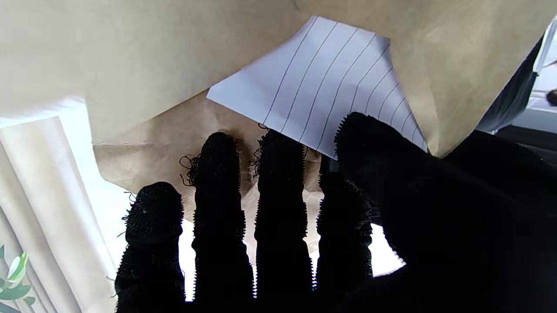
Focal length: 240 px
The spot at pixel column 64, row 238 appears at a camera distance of 16.1 inches.
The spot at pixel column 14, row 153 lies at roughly 14.0 inches from the camera.
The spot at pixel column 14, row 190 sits 14.5 inches from the camera.
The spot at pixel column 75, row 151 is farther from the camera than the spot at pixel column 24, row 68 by 2.3 inches.
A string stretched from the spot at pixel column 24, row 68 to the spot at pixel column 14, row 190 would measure 7.6 inches.
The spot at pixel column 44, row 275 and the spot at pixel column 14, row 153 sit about 8.7 inches from each other.
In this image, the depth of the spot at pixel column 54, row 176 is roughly 15.1 inches.
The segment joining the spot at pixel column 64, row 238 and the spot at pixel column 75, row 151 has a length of 6.2 inches.
